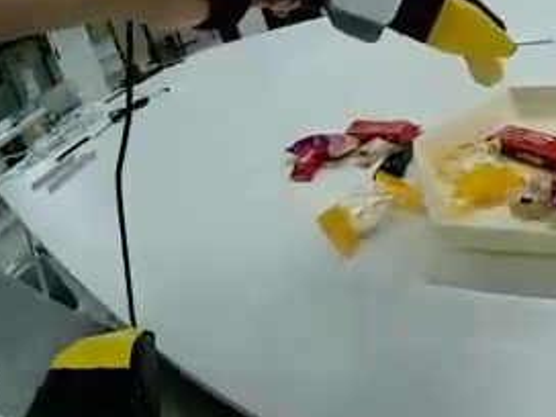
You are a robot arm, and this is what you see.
Q1. So is point (428, 33) further from the camera than 80 mm, would you say?
A. No
B. Yes
A1. B

Q2. So is point (334, 381) further from the camera than 460 mm, would you say?
A. Yes
B. No
A2. B

Q3. So is point (182, 3) further from the camera than 400 mm, would you say?
A. No
B. Yes
A3. A

Q4. So is point (477, 221) further from the camera than 400 mm, would you say?
A. No
B. Yes
A4. A

Q5. So is point (221, 187) further from the camera than 330 mm, would you say?
A. Yes
B. No
A5. A

